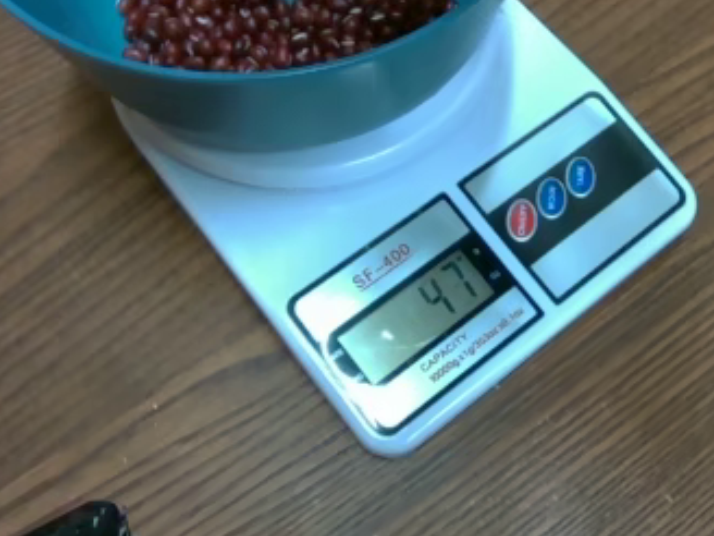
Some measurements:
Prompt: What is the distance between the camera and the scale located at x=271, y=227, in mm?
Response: Approximately 248 mm

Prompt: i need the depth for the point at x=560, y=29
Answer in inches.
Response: Approximately 11.8 in

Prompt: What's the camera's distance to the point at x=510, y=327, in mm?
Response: Approximately 233 mm

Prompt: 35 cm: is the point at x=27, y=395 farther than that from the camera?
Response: No

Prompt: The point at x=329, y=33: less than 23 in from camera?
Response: Yes

